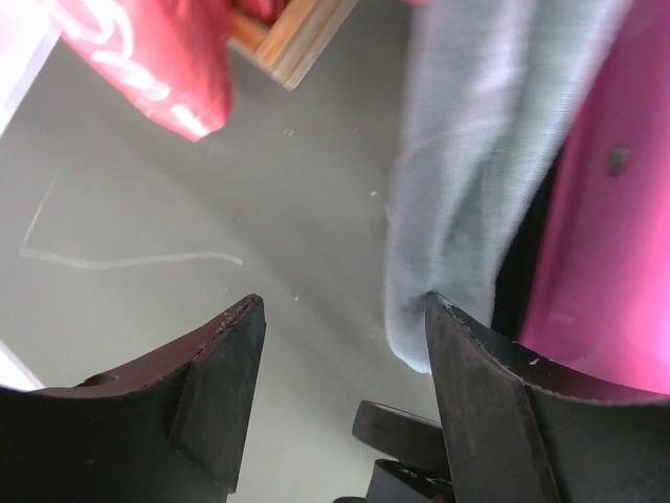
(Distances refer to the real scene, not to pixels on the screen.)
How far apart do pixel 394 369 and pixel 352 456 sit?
0.08m

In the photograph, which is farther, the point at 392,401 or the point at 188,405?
the point at 392,401

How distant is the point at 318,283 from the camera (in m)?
0.33

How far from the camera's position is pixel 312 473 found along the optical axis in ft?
1.11

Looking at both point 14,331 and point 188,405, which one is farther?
point 14,331

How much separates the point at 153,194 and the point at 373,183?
0.20 metres

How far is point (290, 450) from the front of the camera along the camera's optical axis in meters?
0.34

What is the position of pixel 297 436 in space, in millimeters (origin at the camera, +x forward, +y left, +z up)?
(341, 36, -154)

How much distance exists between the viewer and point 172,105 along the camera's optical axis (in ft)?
0.67

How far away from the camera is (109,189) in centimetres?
37.1

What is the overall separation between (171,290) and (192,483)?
0.992 ft

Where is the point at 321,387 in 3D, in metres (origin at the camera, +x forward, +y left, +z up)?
(0.334, 0.015, -0.110)

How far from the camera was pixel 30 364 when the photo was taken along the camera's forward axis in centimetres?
40.2

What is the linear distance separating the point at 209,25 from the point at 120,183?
0.23m

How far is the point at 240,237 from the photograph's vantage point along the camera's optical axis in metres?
0.34

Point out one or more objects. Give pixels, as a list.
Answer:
- hanging grey garment (482, 157)

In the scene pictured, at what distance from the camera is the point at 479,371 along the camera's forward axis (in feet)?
0.29
